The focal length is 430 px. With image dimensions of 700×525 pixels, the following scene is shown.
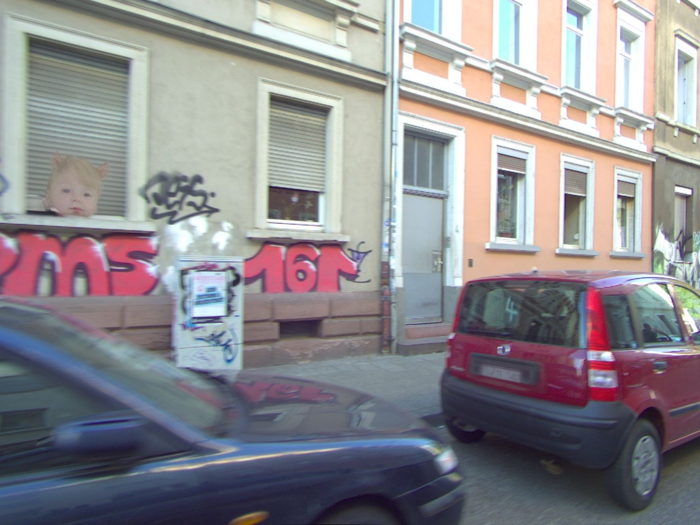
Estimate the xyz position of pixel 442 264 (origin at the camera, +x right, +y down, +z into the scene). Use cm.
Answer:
(170, 3, 800)

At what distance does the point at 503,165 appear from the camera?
28.4 ft

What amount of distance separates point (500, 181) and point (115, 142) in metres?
7.08

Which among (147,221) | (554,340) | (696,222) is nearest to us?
(554,340)

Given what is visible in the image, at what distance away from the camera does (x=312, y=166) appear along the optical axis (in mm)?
6480

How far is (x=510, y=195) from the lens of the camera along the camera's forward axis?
9.41 meters

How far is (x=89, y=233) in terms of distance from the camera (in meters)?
4.75

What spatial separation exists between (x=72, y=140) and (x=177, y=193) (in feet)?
4.00

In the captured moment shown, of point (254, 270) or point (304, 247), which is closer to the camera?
point (254, 270)

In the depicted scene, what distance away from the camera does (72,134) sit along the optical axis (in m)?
4.77

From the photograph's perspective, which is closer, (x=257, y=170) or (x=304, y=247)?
(x=257, y=170)

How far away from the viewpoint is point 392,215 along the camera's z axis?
6.93 metres

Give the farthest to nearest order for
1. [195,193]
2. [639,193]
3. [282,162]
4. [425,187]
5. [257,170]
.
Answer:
[639,193] → [425,187] → [282,162] → [257,170] → [195,193]

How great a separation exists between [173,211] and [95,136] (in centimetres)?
118

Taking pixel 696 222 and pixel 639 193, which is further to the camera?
pixel 696 222

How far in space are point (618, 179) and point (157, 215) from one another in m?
10.9

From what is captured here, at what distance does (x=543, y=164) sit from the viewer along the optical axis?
933 cm

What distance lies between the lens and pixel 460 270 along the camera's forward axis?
794 centimetres

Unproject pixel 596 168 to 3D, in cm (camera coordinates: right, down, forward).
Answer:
(582, -213, 1043)

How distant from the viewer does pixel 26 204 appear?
181 inches

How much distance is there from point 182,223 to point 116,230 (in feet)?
2.43

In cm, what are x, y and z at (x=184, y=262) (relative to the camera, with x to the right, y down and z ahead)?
(-188, 0, 482)

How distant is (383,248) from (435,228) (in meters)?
1.47
